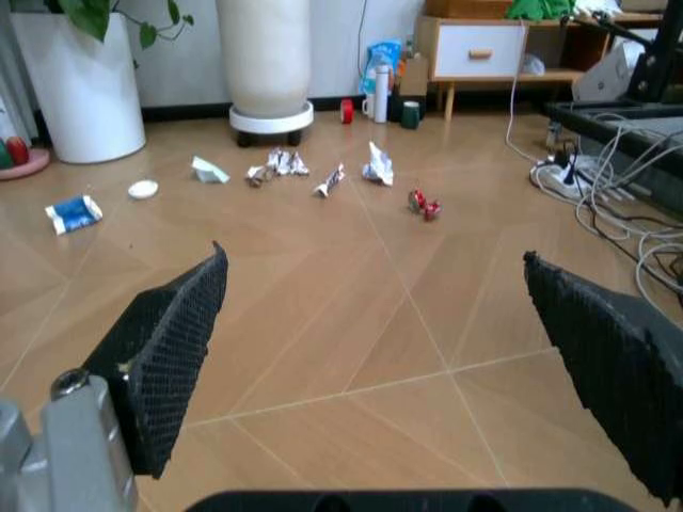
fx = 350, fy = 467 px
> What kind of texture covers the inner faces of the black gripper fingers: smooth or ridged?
Ridged
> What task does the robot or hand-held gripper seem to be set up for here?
Picking up litter
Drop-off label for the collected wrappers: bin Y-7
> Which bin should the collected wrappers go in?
The collected wrappers should go in bin Y-7.
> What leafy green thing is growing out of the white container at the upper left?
Plant
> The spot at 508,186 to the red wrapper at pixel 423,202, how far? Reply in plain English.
Straight line: 0.416 m.
